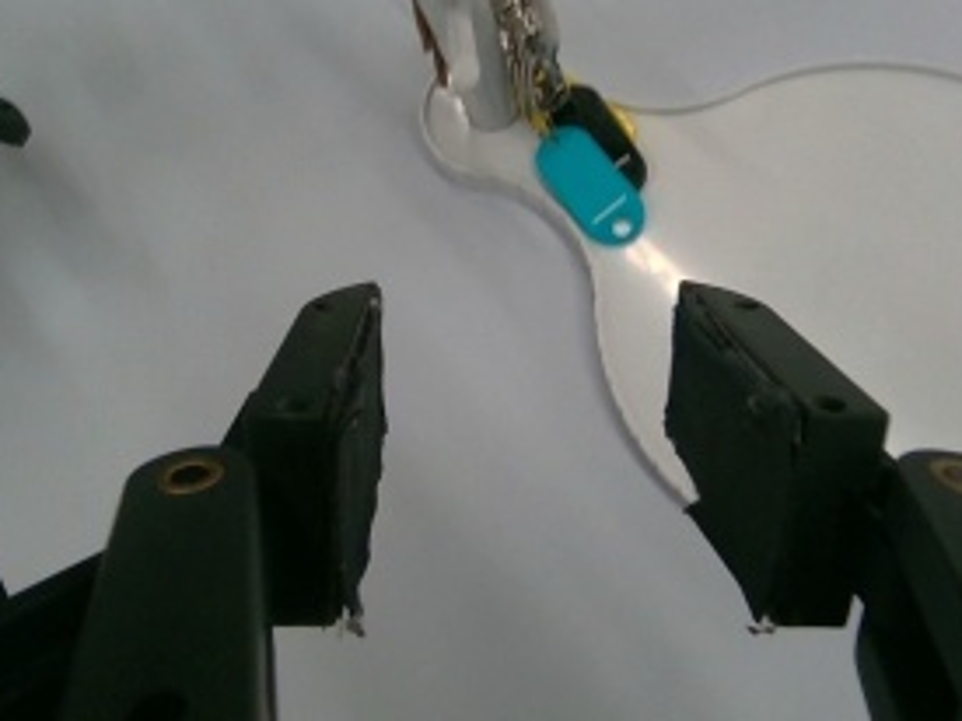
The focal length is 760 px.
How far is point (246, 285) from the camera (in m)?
0.310
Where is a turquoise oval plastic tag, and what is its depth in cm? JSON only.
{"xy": [596, 194], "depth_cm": 26.5}
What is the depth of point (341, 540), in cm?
7.5
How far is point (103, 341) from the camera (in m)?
0.320
